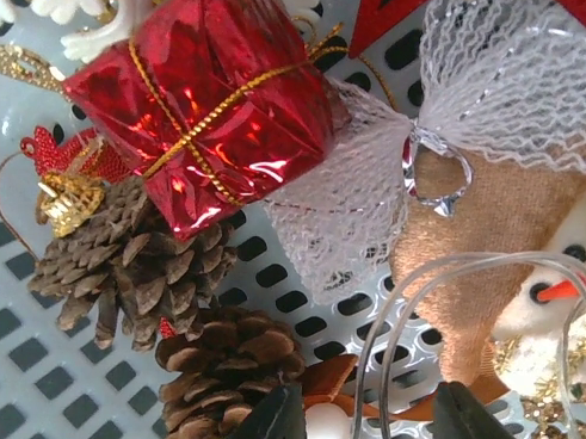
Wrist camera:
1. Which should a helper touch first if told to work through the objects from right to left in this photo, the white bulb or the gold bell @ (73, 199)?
the white bulb
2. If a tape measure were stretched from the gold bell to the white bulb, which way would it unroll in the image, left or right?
right
